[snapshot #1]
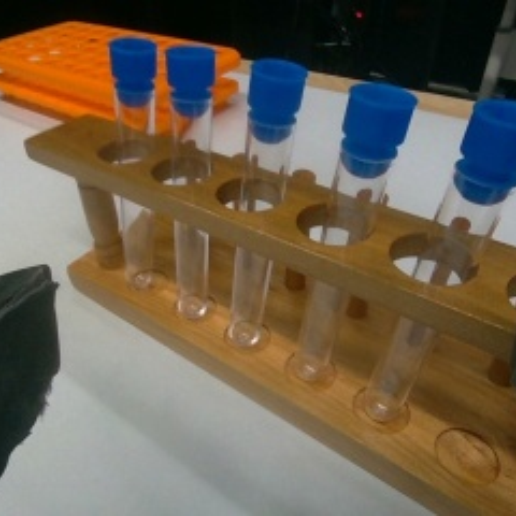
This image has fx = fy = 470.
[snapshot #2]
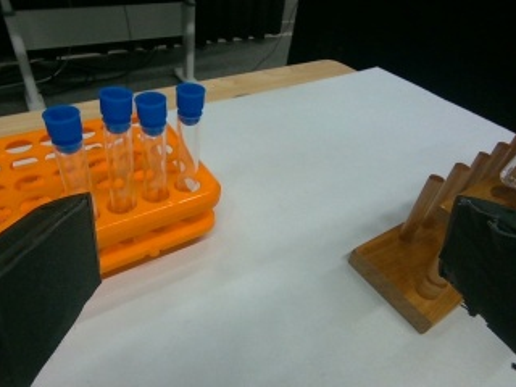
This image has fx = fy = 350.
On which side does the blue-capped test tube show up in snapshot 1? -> Right.
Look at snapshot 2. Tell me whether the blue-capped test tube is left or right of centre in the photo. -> Left.
